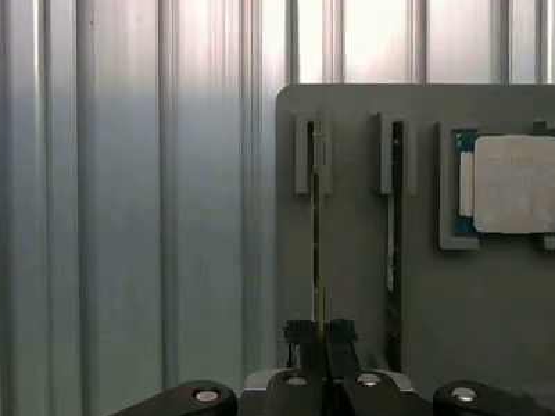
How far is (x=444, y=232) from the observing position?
243mm

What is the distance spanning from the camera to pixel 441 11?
25.3cm

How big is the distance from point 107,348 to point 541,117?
23.4 cm

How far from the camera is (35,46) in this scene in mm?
260

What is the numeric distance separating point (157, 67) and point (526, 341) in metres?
0.217

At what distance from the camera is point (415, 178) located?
0.230 m

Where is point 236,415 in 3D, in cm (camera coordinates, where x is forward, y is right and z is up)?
(10.4, -0.8, -3.9)

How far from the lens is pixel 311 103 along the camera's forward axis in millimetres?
250

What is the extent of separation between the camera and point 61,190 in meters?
0.265

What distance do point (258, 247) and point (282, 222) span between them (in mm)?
18

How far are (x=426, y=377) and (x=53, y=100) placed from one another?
221mm

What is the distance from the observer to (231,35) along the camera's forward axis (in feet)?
0.843

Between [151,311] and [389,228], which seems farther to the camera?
[151,311]

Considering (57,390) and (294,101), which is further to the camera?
(57,390)

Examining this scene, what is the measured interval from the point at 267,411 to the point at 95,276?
0.626ft

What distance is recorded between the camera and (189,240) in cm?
26.5

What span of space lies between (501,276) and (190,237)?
0.147 m

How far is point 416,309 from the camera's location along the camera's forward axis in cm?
25.6

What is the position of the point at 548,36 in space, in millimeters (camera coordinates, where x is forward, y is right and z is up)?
(252, 130, 82)

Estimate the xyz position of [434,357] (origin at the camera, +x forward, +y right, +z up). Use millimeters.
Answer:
(257, 73, -69)
